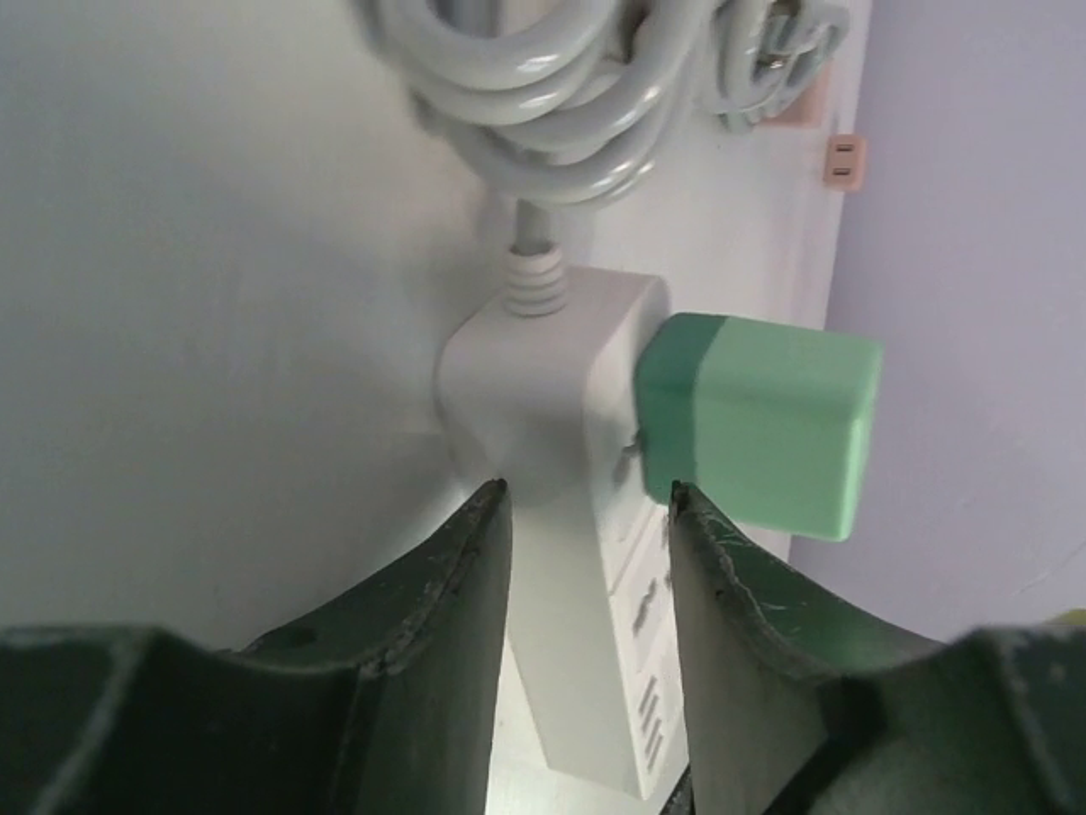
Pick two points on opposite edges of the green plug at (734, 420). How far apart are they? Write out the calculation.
True size ≈ 4.5 cm
Endpoints: (637, 405), (867, 442)
Apparent size = √((867 - 637)² + (442 - 405)²) = 233 px
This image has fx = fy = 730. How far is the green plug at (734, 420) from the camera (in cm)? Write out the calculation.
Distance from the camera = focal length × true size / apparent size = 730 × 4.5 / 233 = 14.1 cm
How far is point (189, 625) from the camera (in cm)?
9.4
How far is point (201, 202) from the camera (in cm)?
8.7
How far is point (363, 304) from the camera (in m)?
0.115
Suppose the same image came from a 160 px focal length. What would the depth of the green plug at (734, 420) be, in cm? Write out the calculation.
Distance from the camera = focal length × true size / apparent size = 160 × 4.5 / 233 = 3.1 cm
